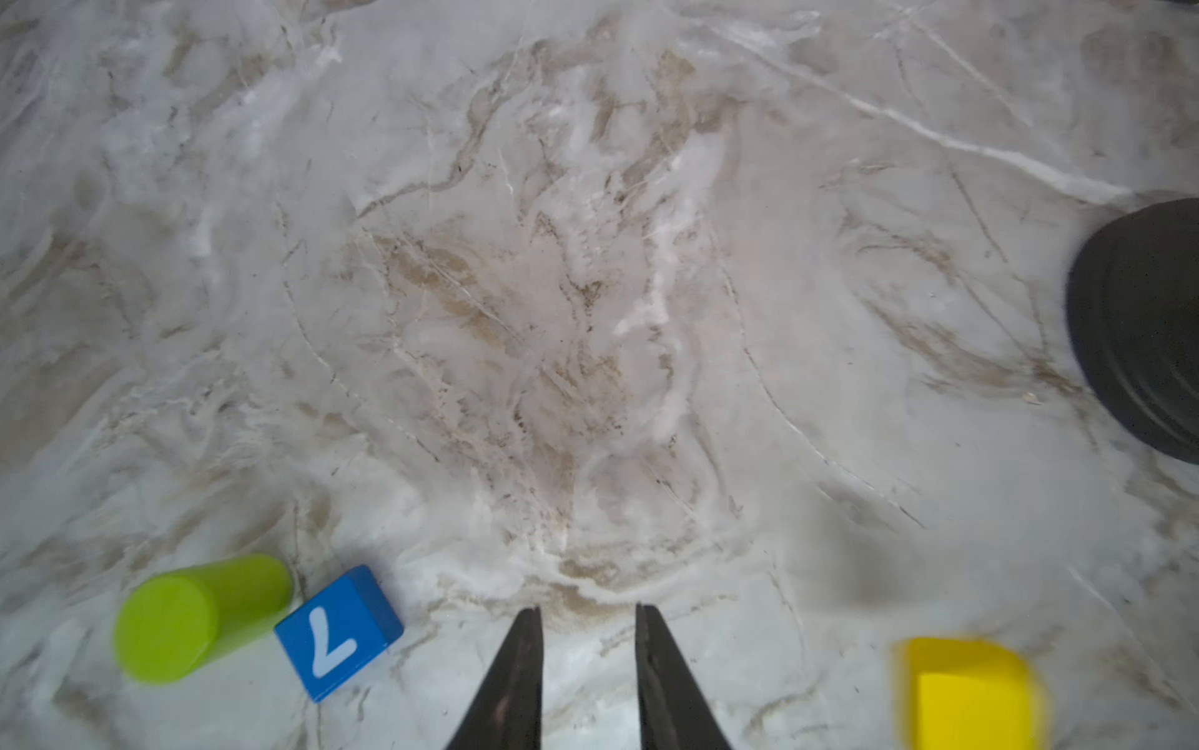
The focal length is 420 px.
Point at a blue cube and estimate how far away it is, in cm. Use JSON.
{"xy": [343, 629], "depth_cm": 14.9}
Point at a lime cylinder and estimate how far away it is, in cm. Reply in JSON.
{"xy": [197, 610], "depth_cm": 12.7}
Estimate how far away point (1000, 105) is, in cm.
21.4
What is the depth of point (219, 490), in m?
0.170
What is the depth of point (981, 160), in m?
0.209
